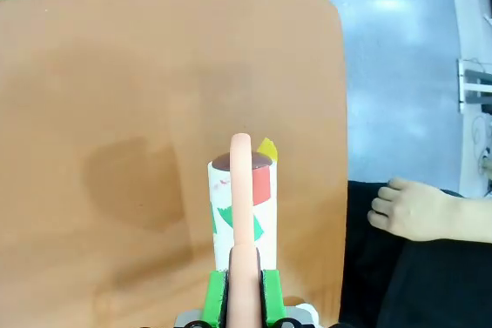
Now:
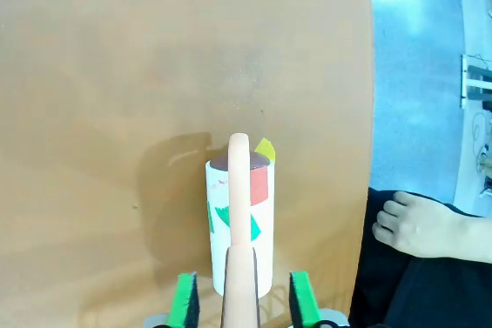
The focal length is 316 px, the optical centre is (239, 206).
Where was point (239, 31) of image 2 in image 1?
[221, 59]
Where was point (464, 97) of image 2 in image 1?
[462, 101]
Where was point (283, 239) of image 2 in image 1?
hidden
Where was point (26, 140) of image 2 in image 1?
[53, 151]
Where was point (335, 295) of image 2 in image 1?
[324, 287]
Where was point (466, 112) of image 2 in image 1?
[465, 117]
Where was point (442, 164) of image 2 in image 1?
[443, 169]
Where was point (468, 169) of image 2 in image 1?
[469, 172]
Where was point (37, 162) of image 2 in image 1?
[61, 168]
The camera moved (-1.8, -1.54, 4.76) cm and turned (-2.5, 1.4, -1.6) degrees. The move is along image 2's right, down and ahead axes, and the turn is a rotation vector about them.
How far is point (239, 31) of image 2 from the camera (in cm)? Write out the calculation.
In image 1: (221, 59)
Lens distortion: too large to triangulate
Depth ≈ 20.2 cm
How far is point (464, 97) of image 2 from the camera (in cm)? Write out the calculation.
In image 1: (462, 101)
Lens distortion: too large to triangulate
Depth ≈ 192.9 cm
